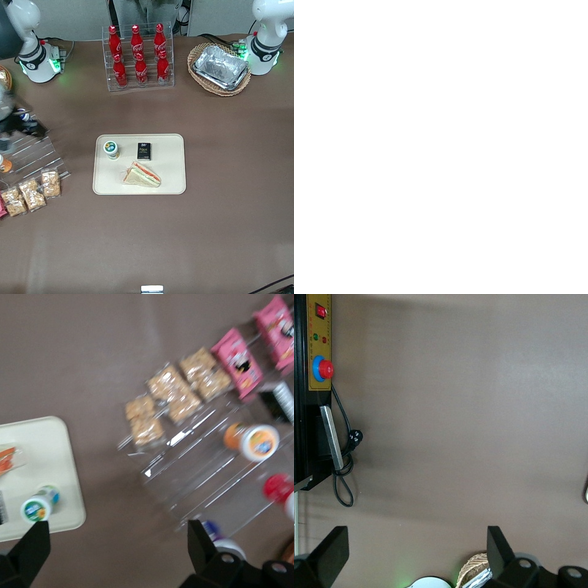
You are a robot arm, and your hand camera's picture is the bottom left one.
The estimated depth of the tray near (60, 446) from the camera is 0.521 m.
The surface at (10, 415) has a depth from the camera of 0.504 m.
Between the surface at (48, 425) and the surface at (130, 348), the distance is 0.247 m.
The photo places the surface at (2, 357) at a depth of 0.485 m.
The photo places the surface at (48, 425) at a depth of 0.512 m.
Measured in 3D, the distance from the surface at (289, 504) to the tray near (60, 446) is 0.443 m.
